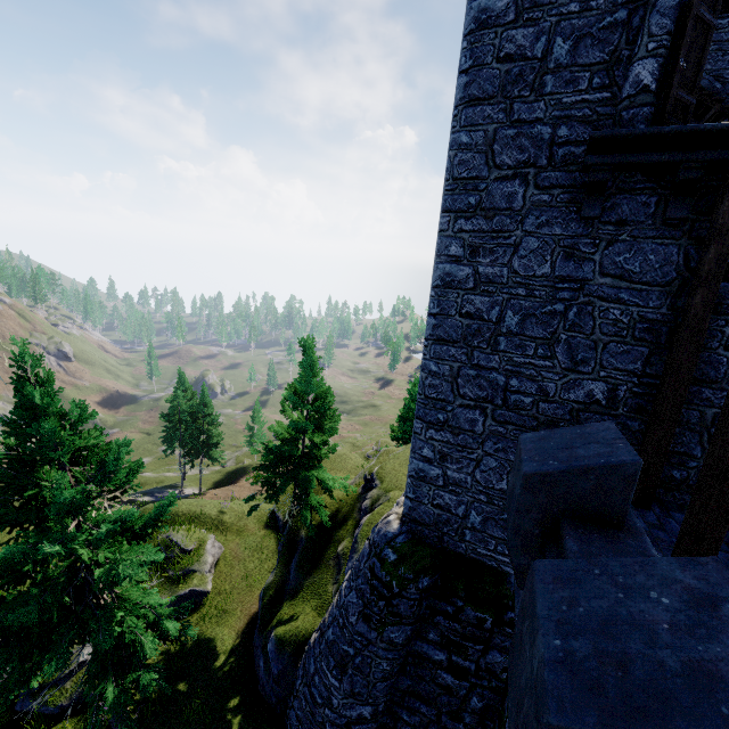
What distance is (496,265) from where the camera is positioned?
7.79m

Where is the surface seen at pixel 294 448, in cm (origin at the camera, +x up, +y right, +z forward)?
(-367, -307, 1598)

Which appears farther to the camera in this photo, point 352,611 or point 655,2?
point 352,611

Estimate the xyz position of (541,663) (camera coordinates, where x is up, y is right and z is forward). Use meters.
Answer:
(-1.97, 1.17, 2.40)

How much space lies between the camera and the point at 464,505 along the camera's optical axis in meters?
9.15

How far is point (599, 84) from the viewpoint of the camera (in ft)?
21.3

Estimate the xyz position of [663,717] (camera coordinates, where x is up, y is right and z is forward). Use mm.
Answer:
(-1869, 1585, 1933)

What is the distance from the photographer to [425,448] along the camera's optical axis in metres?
9.31

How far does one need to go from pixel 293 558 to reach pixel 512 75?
18447mm

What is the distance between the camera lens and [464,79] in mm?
7453

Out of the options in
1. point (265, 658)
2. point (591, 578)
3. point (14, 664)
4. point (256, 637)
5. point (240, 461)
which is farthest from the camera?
point (240, 461)

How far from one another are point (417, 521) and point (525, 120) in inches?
375

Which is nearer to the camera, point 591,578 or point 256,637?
point 591,578

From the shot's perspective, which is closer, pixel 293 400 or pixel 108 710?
pixel 108 710

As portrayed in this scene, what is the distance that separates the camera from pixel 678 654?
86.5 inches

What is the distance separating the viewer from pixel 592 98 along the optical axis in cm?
658

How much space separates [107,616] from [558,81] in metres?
15.3

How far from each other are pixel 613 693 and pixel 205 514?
23119 mm

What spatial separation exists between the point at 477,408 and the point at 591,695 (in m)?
6.61

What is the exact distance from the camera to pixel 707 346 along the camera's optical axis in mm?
6539

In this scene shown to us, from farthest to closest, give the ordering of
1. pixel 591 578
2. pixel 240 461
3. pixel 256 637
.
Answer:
pixel 240 461 → pixel 256 637 → pixel 591 578

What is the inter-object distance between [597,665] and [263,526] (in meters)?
22.8

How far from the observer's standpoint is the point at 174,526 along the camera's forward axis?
18625mm
